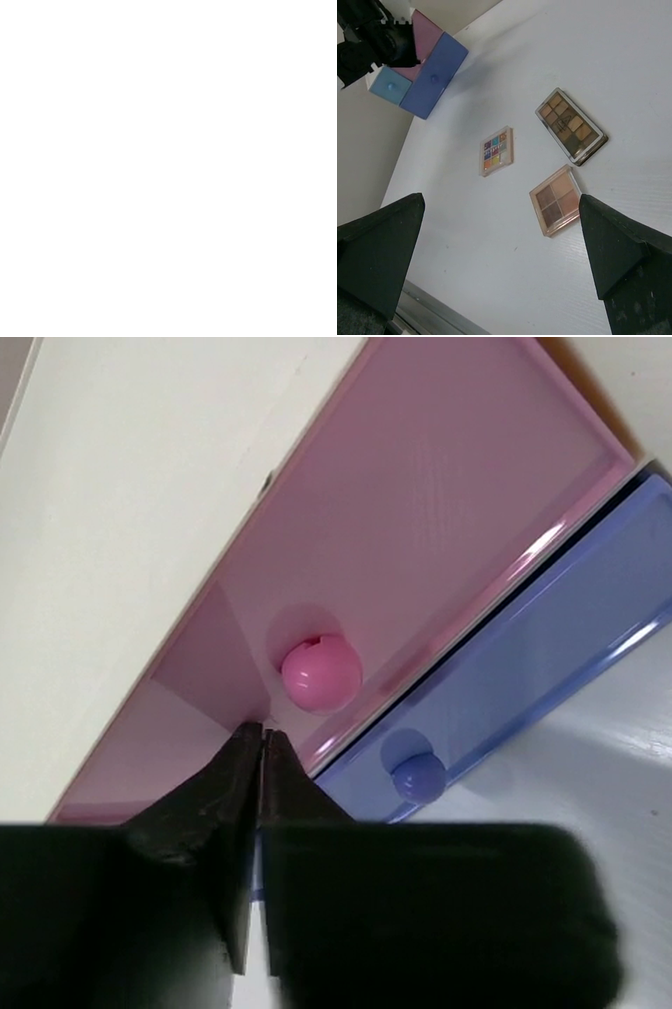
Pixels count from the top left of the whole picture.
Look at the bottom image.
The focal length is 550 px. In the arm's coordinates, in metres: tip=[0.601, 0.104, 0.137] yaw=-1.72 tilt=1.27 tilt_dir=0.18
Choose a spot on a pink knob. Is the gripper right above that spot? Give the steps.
Pink knob: pixel (321, 672)
Spot straight below the gripper: (260, 739)
Offset right in the image ≈ 0.033 m
Offset up in the image ≈ 0.011 m
Image right, in the arm's axes = (cos(yaw), sin(yaw)) = (cos(-1.72), sin(-1.72)) = (-0.149, -0.989)
Image up, in the arm's axes = (-sin(yaw), cos(yaw)) = (0.989, -0.149)
Move = offset right · image right + offset up · image up = 0.033 · (-0.149, -0.989) + 0.011 · (0.989, -0.149) = (0.006, -0.034) m
Target = tip + move = (0.601, 0.104) + (0.006, -0.034) = (0.607, 0.070) m
Length of the move = √(0.006² + (-0.034)²) = 0.035 m
Lined up (within 0.02 m)? 0.035 ≥ 0.02, so no
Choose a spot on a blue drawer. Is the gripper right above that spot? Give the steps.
Blue drawer: pixel (550, 644)
Spot straight below the gripper: (260, 739)
Offset right in the image ≈ 0.053 m
Offset up in the image ≈ 0.031 m
Image right, in the arm's axes = (cos(yaw), sin(yaw)) = (cos(-1.72), sin(-1.72)) = (-0.149, -0.989)
Image up, in the arm's axes = (-sin(yaw), cos(yaw)) = (0.989, -0.149)
Move = offset right · image right + offset up · image up = 0.053 · (-0.149, -0.989) + 0.031 · (0.989, -0.149) = (0.023, -0.057) m
Target = tip + move = (0.601, 0.104) + (0.023, -0.057) = (0.624, 0.047) m
Length of the move = √(0.023² + (-0.057)²) = 0.061 m
Lined up (within 0.02 m)? 0.061 ≥ 0.02, so no
